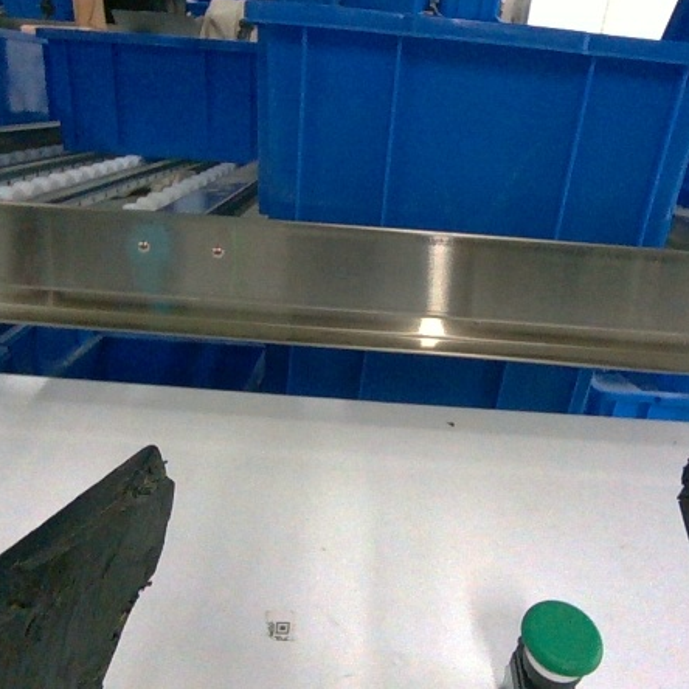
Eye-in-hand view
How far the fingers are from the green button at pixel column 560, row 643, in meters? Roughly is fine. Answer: 0.23
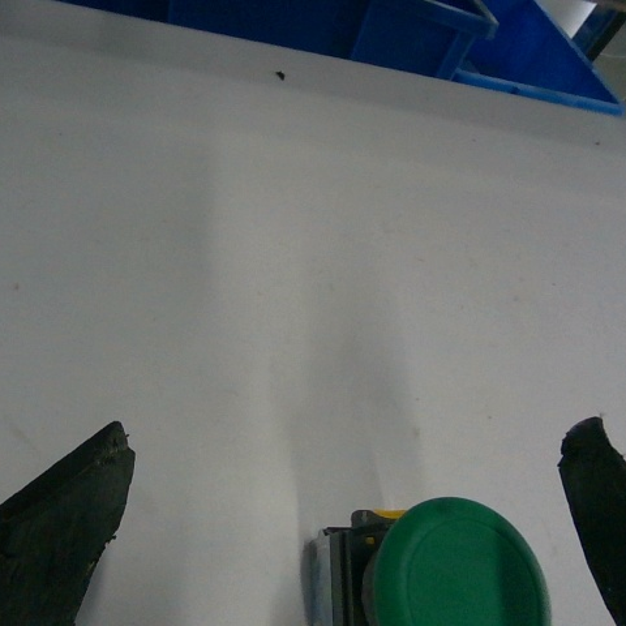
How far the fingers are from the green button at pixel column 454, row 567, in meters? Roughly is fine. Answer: 0.03
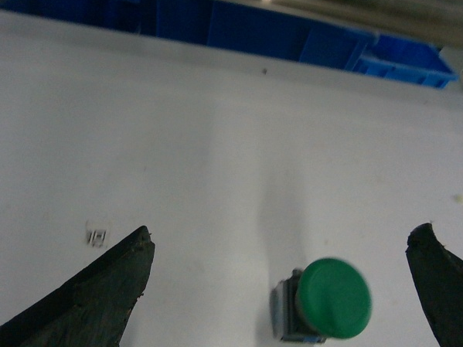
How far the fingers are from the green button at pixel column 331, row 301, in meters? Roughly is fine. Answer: 0.06
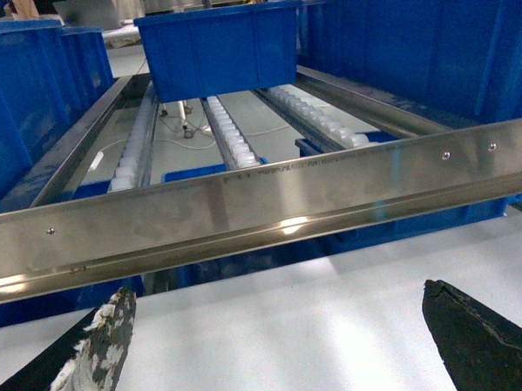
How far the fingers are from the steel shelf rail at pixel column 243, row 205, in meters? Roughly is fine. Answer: 0.25
